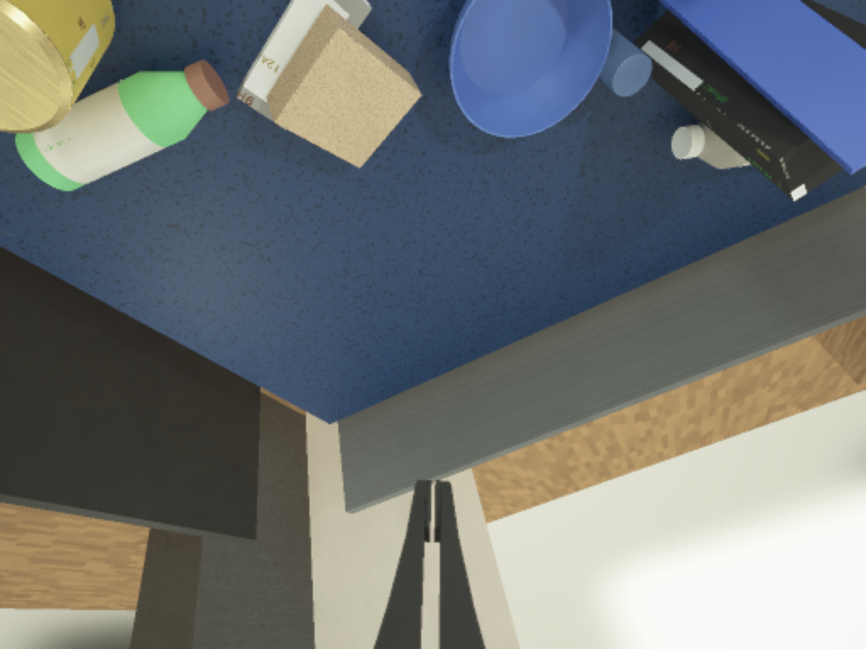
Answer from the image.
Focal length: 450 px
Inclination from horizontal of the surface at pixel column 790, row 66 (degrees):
73
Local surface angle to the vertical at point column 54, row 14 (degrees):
0
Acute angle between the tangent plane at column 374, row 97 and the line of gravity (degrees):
77
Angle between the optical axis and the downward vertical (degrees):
52
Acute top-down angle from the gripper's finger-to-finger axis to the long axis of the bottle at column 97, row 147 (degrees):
19
